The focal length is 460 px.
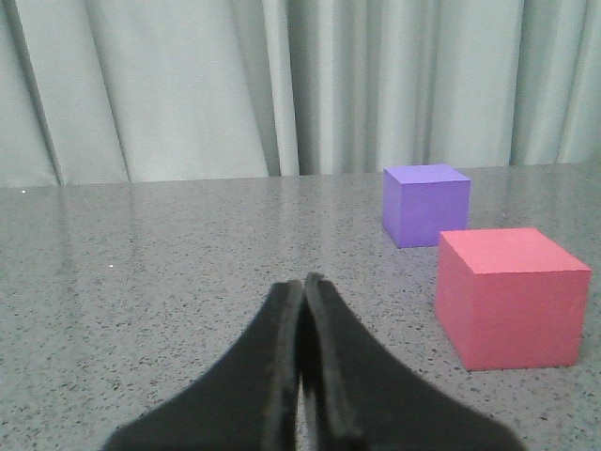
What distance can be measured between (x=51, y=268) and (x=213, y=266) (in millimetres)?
139

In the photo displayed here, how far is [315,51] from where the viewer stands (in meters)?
0.619

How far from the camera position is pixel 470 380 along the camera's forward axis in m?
0.244

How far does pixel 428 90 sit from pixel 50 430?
0.604 metres

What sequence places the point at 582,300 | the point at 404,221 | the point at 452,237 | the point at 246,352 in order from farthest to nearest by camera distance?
the point at 404,221 → the point at 452,237 → the point at 582,300 → the point at 246,352

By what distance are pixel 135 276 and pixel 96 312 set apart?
0.176ft

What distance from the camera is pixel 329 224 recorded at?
0.470 metres

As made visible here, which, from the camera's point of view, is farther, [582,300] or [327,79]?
[327,79]

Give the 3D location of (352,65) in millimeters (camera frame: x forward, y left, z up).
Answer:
(636, -71, 192)

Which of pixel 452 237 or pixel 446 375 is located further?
pixel 452 237

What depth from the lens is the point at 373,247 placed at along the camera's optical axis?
1.345 feet

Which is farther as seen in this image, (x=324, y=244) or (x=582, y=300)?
(x=324, y=244)

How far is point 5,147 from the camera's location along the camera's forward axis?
0.623 m

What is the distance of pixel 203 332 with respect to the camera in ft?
0.966

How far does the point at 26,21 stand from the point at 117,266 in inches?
14.60

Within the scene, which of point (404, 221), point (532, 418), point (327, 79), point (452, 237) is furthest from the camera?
point (327, 79)

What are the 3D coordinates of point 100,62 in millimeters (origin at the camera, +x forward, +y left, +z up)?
(603, 260, 184)

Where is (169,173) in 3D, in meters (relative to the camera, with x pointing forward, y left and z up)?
(0.655, 0.187, 0.044)

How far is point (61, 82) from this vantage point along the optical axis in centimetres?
59.4

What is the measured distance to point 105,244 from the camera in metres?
0.441

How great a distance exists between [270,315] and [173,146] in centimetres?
58.7

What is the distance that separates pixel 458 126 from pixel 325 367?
0.645 m

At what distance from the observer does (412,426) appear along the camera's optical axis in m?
0.057
